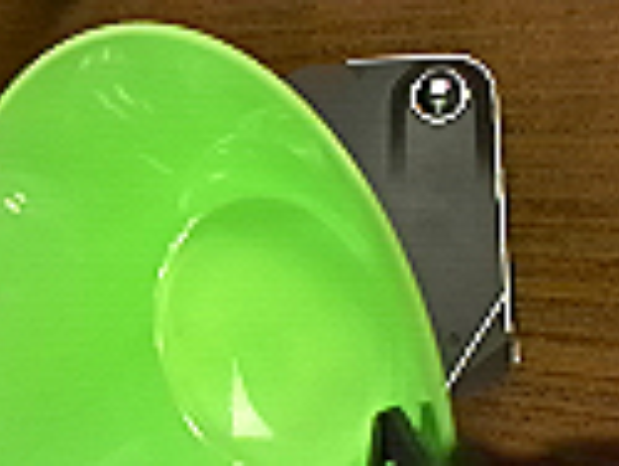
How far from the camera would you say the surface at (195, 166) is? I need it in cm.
17.2
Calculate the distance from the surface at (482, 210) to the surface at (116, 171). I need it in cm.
34.0
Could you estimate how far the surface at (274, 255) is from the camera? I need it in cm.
16.5
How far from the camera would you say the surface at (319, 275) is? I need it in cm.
15.7
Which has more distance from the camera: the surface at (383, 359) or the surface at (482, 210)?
surface at (482, 210)
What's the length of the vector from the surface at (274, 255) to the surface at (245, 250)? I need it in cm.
1.3
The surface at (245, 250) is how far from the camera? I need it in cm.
17.0
